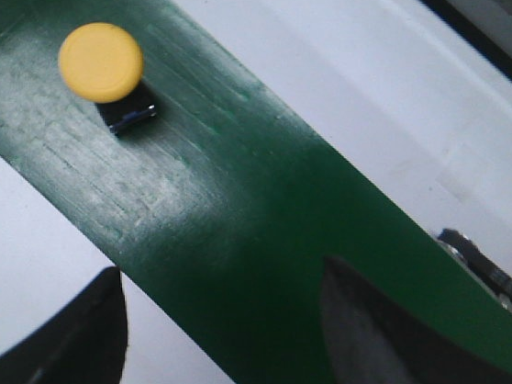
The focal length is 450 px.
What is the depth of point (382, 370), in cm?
7.7
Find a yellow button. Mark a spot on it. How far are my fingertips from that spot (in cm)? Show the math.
Where the fingertips would meet: at (230, 298), depth ≈ 11.7 cm
Yellow button: at (100, 56), depth ≈ 19.0 cm
Forward = object depth - fingertip depth = 19.0 - 11.7 = 7.3 cm
Right of the fingertips ≈ -5.3 cm
Down from the fingertips ≈ -8.1 cm
Distance = sqrt(forward^2 + right^2 + down^2) = sqrt(7.3^2 + (-5.3)^2 + (-8.1)^2) = 12.1 cm
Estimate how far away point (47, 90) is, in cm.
27.9
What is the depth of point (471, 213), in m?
0.36
